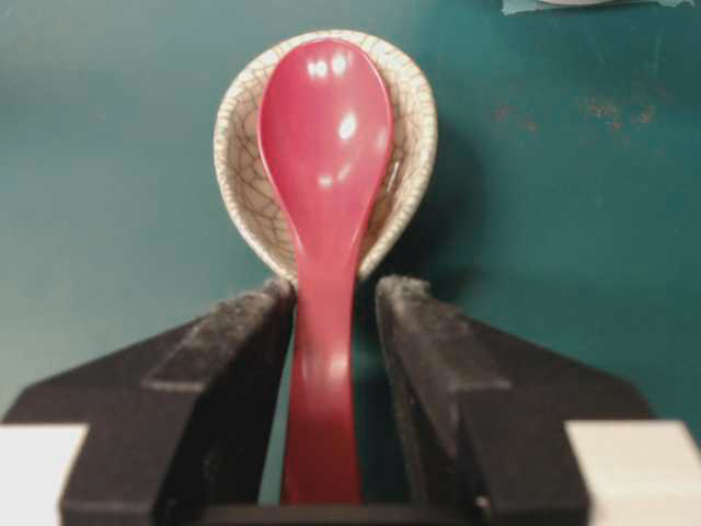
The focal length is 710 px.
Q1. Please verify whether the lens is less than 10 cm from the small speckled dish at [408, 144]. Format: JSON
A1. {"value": false}

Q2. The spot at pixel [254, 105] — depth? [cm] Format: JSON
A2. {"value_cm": 20.5}

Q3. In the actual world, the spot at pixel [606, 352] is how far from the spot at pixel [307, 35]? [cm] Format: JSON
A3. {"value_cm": 12.2}

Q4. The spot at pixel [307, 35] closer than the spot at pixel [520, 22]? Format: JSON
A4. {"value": true}

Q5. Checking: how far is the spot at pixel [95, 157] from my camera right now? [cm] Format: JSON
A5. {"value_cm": 23.4}

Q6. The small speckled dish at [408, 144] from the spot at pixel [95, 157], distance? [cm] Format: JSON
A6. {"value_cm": 10.6}

